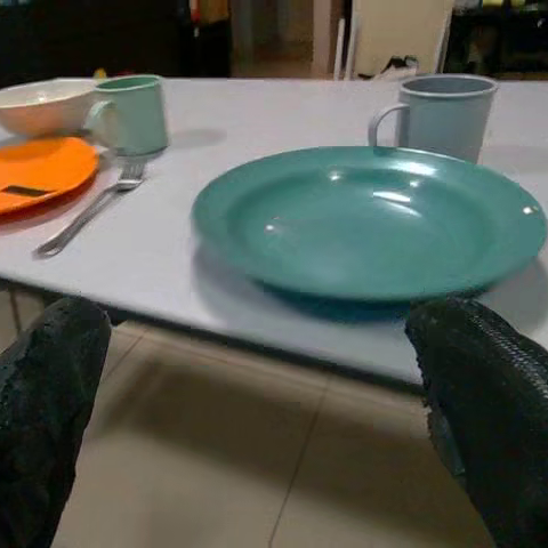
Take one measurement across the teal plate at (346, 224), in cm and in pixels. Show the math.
True size ≈ 20.8 cm
Edges: (194, 224), (546, 224)
Size in pixels = 546 − 194 = 352 px
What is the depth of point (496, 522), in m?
0.071
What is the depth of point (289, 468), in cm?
87.8
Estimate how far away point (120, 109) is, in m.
0.491
